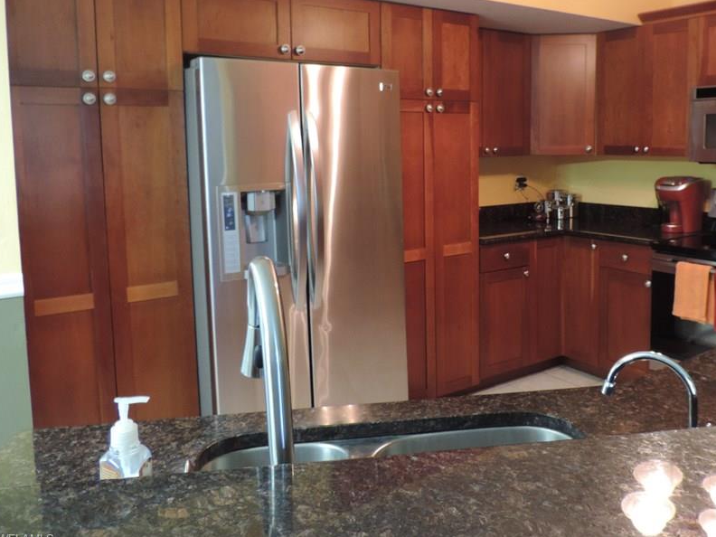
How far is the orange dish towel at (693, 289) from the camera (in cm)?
321.0
